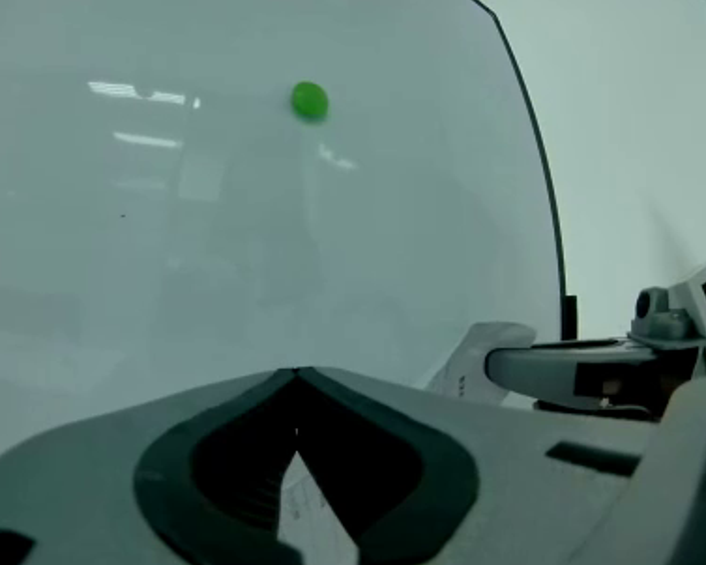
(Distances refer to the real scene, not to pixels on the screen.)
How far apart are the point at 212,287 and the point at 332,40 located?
0.24 meters

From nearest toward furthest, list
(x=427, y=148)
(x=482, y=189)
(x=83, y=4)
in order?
1. (x=83, y=4)
2. (x=427, y=148)
3. (x=482, y=189)

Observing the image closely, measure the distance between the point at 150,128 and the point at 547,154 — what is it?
59.7cm

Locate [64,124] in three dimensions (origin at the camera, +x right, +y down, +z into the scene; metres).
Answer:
(-0.167, -0.089, 0.094)

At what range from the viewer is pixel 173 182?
0.14 m

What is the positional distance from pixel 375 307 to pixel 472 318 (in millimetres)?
120

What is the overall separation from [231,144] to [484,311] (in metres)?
0.28

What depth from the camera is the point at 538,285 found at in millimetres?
367

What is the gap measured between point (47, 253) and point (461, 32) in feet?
1.83

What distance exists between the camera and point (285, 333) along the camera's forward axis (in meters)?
0.17

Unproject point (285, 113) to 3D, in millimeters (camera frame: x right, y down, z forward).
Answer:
(-45, -122, 175)

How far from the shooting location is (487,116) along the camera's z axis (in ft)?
1.09

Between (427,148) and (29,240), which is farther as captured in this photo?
(427,148)

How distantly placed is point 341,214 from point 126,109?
0.16 metres

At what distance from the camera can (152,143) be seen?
0.414ft

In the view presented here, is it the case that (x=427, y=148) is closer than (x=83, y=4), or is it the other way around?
(x=83, y=4)

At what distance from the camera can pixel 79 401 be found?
4.21 inches

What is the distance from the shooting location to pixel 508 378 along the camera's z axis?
0.600 feet

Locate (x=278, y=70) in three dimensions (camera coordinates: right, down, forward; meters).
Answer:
(-0.051, -0.162, 0.172)

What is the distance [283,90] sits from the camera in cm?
17.5

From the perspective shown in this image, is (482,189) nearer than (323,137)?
No

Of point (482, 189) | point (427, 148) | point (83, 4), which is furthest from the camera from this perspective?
point (482, 189)

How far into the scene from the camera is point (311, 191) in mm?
186
